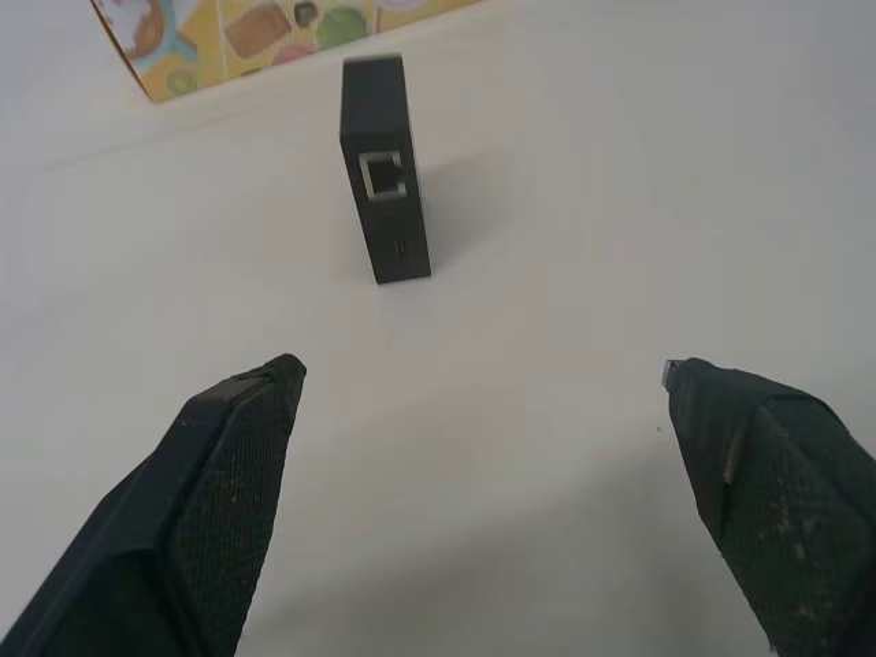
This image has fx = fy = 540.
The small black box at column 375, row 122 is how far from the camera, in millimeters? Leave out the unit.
146
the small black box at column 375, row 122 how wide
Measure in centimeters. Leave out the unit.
1.9
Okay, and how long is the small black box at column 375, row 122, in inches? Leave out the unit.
2.8
